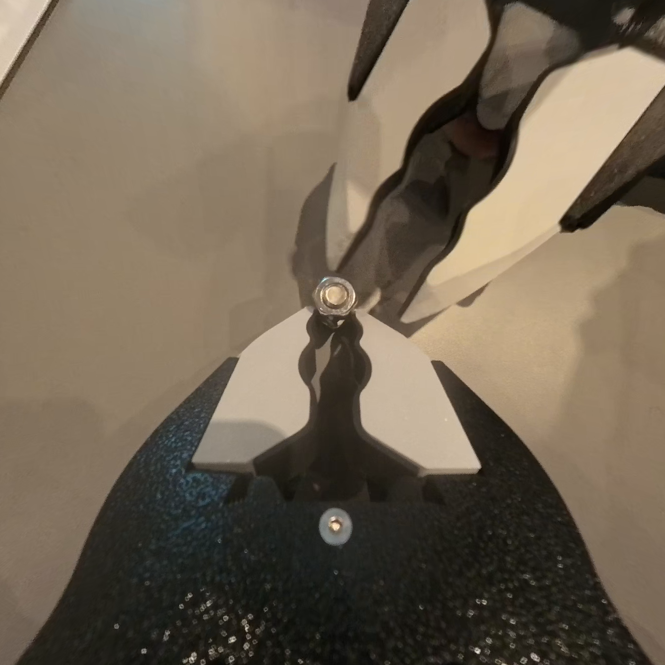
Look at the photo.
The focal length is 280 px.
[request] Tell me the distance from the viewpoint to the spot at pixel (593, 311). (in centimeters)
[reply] ~15cm.
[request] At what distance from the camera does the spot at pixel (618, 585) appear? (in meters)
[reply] ~0.13m.
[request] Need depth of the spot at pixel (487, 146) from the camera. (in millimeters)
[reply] ~144mm.
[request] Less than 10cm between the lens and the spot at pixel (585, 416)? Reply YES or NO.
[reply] NO.
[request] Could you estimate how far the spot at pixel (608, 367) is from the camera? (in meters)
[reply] ~0.15m.
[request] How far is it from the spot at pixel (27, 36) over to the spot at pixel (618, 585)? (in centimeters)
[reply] ~43cm.
